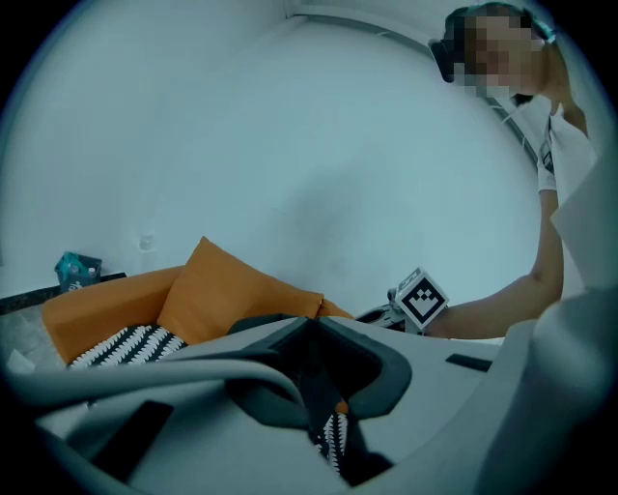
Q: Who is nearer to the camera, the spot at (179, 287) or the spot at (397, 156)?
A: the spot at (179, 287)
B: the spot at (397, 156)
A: A
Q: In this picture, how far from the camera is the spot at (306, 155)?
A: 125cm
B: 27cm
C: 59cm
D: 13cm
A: C
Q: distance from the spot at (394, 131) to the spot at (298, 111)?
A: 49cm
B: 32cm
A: A
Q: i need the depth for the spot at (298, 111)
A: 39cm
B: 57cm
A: B
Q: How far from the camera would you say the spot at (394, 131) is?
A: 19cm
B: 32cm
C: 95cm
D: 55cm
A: D
